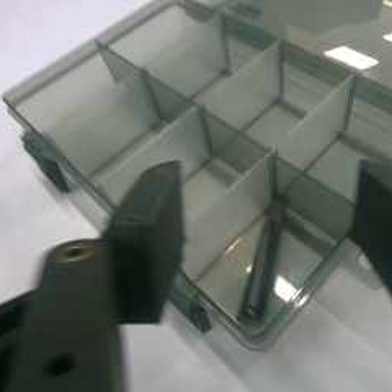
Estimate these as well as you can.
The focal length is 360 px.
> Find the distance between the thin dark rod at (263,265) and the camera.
16.4cm.
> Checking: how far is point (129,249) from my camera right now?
7.7cm.
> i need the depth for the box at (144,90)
21.1cm.
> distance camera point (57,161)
18.8cm.
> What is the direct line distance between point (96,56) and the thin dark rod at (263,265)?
16.8cm.
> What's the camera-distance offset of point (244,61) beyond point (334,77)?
5.3cm.
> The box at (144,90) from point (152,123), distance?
2.4cm.
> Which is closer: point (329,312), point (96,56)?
Point (329,312).
